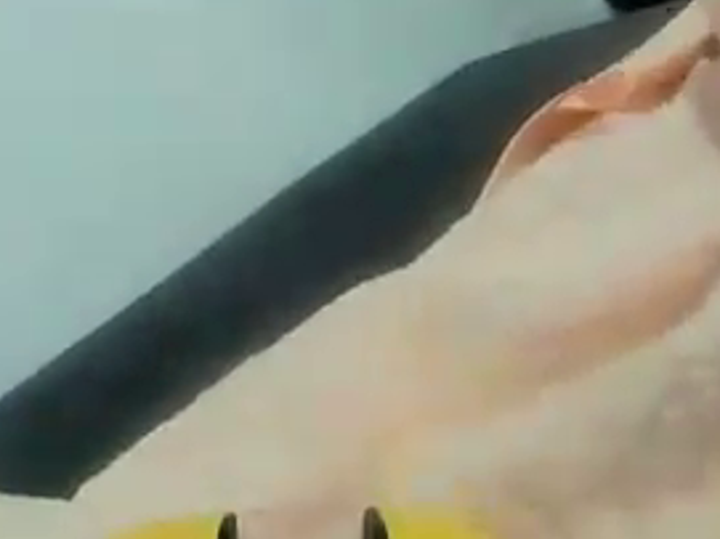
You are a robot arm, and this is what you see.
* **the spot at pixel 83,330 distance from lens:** 44.2 cm
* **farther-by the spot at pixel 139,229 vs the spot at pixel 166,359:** 17.8 cm
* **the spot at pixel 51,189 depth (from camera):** 42.3 cm
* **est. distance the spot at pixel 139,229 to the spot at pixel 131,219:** 1.2 cm
